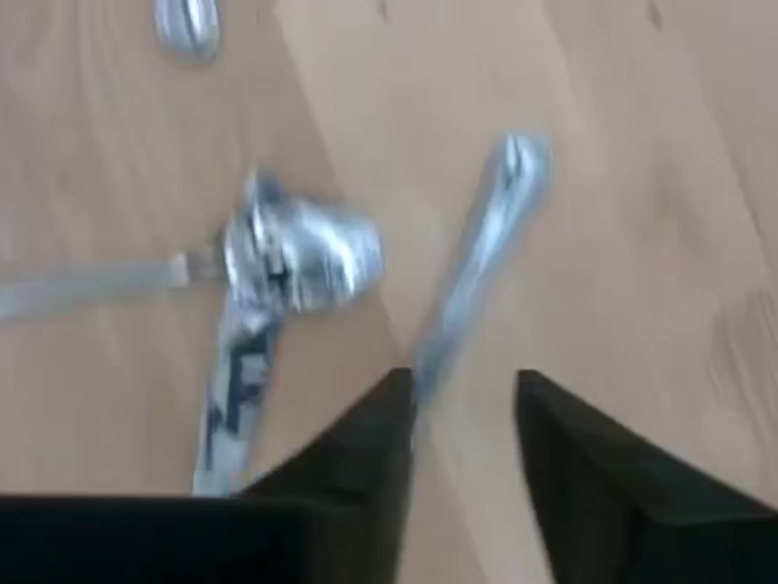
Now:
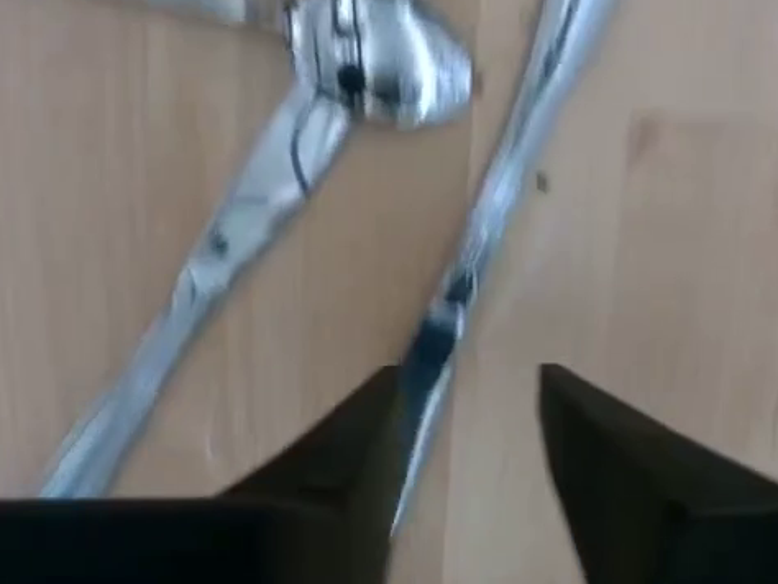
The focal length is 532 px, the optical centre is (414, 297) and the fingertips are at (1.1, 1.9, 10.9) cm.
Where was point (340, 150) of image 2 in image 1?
[282, 336]
